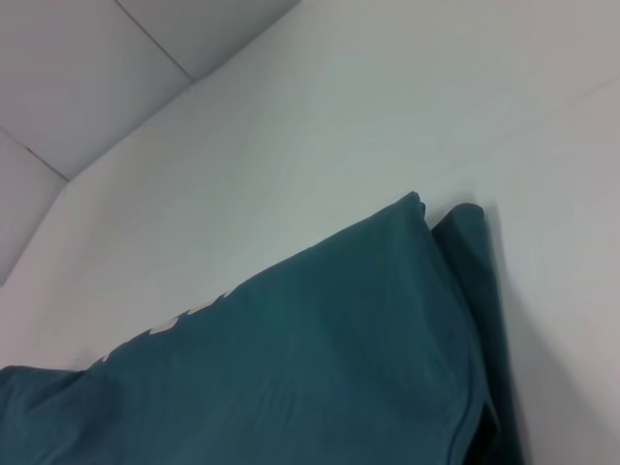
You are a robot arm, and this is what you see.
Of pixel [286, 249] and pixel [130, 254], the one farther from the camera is pixel [130, 254].
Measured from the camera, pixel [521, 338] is 27.5 centimeters away.
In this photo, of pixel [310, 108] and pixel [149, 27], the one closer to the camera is pixel [310, 108].
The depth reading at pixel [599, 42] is 37.4 centimeters.
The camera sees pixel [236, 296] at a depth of 45.6 centimeters.
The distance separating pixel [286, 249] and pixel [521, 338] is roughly 22.7 centimeters.
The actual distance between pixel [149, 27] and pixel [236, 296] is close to 66.7 centimeters.
